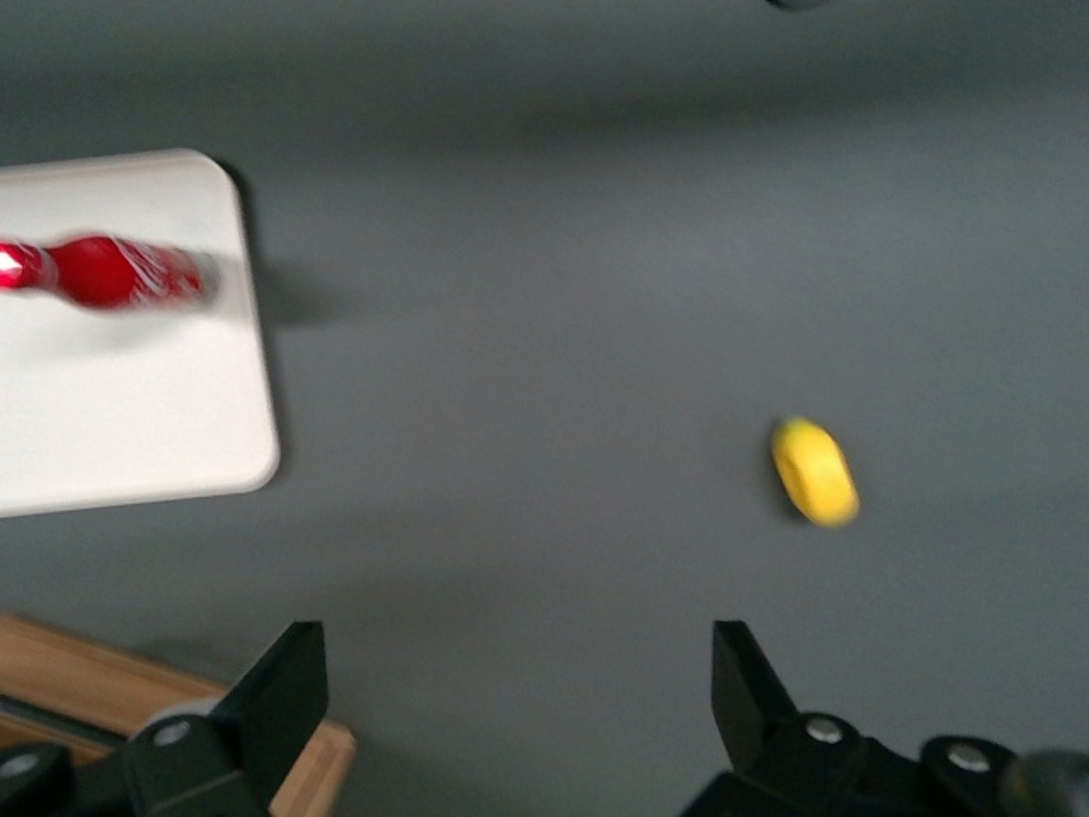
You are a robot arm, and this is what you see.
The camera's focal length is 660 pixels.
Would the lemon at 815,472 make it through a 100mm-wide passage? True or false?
true
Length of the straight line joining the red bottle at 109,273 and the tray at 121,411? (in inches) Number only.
6.9
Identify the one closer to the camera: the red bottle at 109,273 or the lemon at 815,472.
red bottle
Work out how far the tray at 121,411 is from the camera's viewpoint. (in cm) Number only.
52.3
